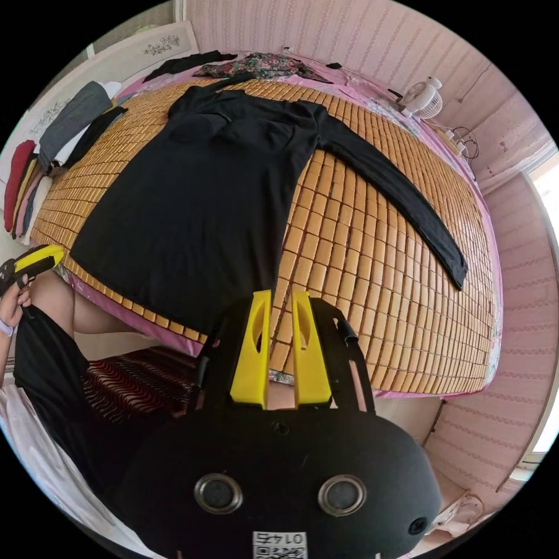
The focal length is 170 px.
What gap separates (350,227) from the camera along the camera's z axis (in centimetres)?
25.6

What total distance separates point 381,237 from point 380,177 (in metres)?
0.152

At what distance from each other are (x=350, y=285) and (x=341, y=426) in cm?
21.5

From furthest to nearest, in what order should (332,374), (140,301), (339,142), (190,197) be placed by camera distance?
(339,142), (190,197), (140,301), (332,374)

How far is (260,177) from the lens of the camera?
25.0cm

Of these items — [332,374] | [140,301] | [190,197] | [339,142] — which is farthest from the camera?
[339,142]

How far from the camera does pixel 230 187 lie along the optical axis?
0.242 metres

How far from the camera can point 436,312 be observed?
0.242 metres

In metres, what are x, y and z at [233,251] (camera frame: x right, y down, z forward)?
(-0.061, -0.038, 0.221)

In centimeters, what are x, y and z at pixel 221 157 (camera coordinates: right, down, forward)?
(-10.2, -21.6, 25.4)

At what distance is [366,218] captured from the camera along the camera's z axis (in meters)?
0.263

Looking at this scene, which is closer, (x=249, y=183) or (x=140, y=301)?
(x=140, y=301)

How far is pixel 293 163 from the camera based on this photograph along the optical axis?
26.4cm

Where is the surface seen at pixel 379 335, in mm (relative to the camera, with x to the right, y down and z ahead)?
(150, 82, 223)

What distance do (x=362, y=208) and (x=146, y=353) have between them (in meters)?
0.776

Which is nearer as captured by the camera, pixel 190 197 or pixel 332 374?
pixel 332 374

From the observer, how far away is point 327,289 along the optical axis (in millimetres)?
229

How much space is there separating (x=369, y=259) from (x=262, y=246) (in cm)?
16.5

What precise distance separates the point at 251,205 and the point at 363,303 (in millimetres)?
216

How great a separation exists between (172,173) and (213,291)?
23.4 cm

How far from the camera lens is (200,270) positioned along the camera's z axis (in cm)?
21.2

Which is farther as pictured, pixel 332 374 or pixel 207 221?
pixel 207 221

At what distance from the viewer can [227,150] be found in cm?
25.9
